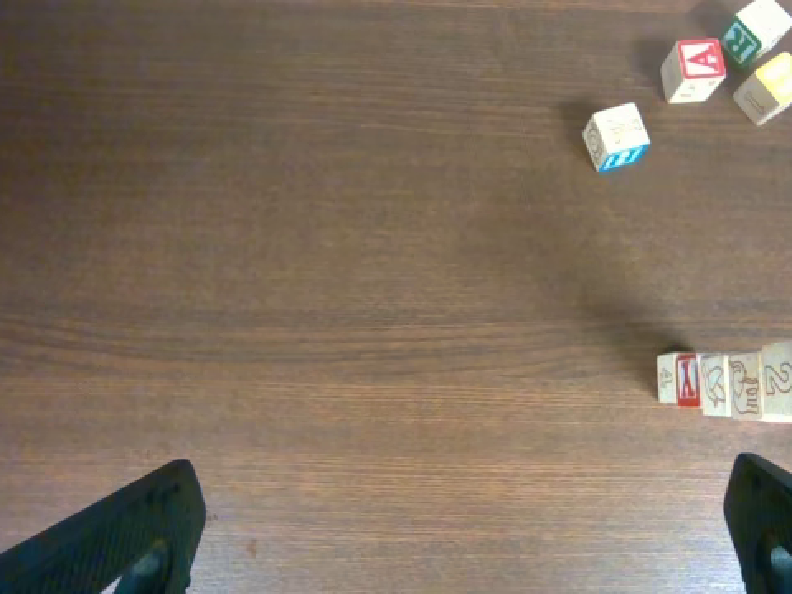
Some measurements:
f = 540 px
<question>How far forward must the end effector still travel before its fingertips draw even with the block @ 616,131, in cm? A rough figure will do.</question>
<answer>Around 29 centimetres</answer>
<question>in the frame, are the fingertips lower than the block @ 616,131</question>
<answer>Yes</answer>
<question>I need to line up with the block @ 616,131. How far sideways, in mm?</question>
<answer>Right 97 millimetres</answer>
